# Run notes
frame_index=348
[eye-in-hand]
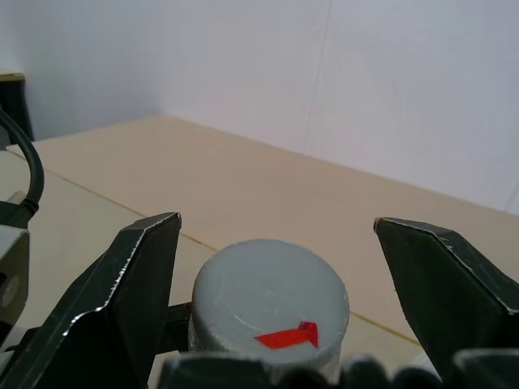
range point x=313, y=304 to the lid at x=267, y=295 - 0.4 inches
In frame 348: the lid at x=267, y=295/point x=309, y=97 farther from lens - Point x=309, y=97
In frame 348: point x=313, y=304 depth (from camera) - 3.0 inches
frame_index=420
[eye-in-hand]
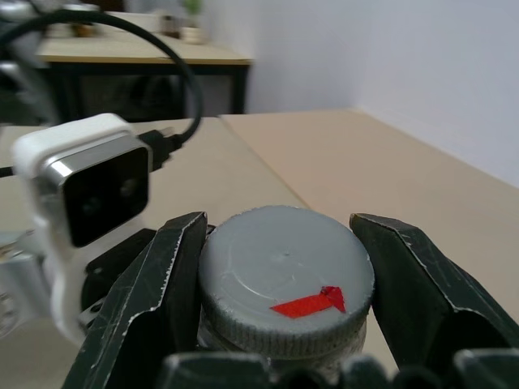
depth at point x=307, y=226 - 3.6 inches
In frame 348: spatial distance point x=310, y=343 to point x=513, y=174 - 24.9 inches
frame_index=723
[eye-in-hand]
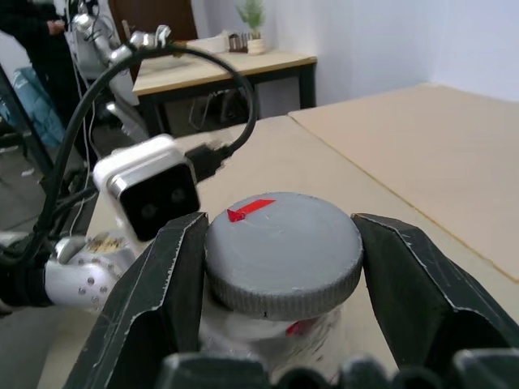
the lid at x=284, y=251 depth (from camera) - 3.5 inches
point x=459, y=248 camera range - 12.3 inches
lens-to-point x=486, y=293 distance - 2.4 inches
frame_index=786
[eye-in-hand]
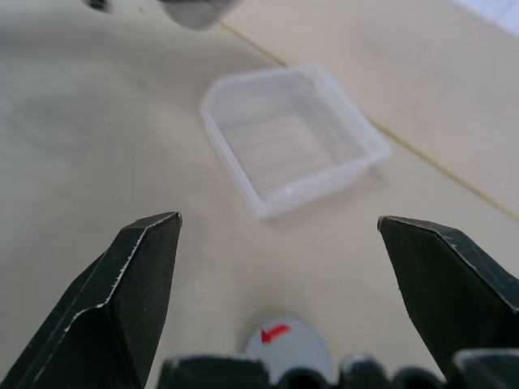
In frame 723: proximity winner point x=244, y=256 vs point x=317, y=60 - Point x=244, y=256
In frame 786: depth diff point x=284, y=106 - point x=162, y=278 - 8.6 inches
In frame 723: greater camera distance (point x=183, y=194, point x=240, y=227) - Point x=183, y=194
